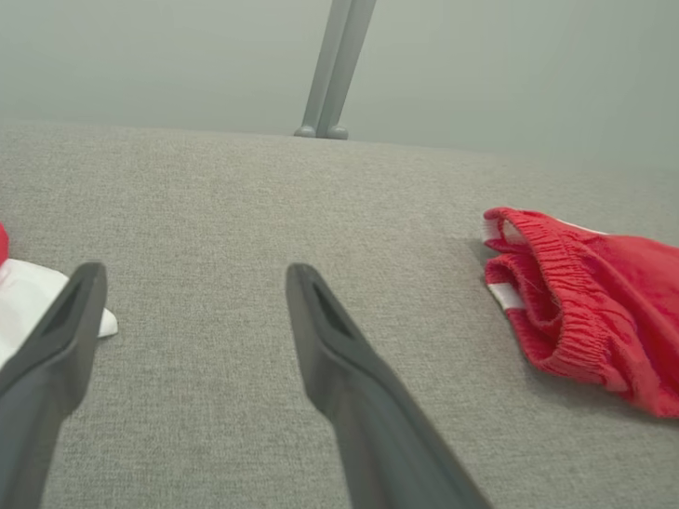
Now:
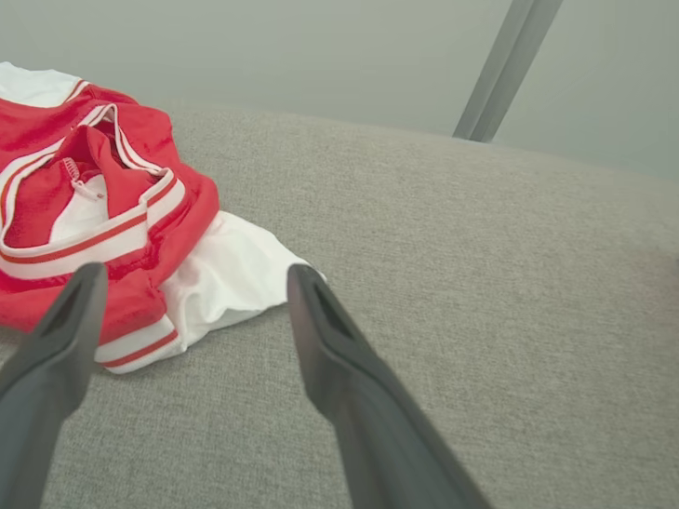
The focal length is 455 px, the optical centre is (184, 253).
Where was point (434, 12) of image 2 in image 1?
[265, 9]
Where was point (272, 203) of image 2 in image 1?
[77, 237]
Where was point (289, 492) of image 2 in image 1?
out of view
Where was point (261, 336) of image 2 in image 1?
hidden
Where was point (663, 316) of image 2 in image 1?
[439, 300]
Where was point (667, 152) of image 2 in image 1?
[487, 118]
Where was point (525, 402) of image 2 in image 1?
[302, 415]
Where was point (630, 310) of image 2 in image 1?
[409, 299]
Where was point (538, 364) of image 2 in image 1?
hidden
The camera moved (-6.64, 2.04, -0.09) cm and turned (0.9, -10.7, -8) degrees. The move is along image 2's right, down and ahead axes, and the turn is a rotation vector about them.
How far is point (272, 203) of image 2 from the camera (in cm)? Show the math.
Match in image 1: (77, 237)
Lens distortion: small
Corrected for the turn = (77, 237) rotated by (-0.9, 10.7, 8) degrees = (166, 236)
Disparity in x = 166 - 272 = -106 px
Pixels from centre = 166 - 184 = -18 px
Depth = (focal length × move right - pixels from centre × move ahead) / disparity = (455 × (-6.64) - (-18) × (-0.09)) / (-106) = (-3021.2 - 1.62) / (-106) = -3022.82 / (-106) = 28.5 cm
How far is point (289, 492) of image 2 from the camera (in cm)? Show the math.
Match in image 1: out of view, so can't triangulate
Depth by eye ≈ 15.7 cm
